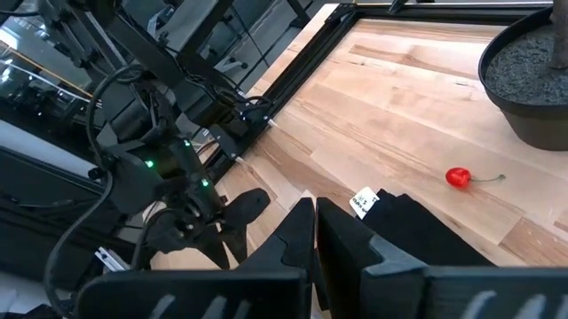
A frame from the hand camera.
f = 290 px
From where this photo was taken, how far away is the spot at pixel (258,125), in centimetres?
Its depth is about 63.5 cm.
Is the spot at pixel (343,238) in excess of 3 cm from the lens? Reply YES or NO.
YES
Compute the depth of the spot at pixel (175,144) in camera coordinates. Measure in centimetres.
Approximately 34.1 cm.
Find the depth of the spot at pixel (473,299). Measure in centimetres.
It's roughly 3.6 cm from the lens.
For this image, determine the depth of the spot at pixel (476,106). Measure in centimetres.
Estimated at 37.3 cm.
How far away does the spot at pixel (285,19) sit from the point where this was shot, in centimetres?
305.5 cm.
The spot at pixel (311,32) is how far from the spot at pixel (175,144), in centimetres?
Estimated: 55.6 cm.
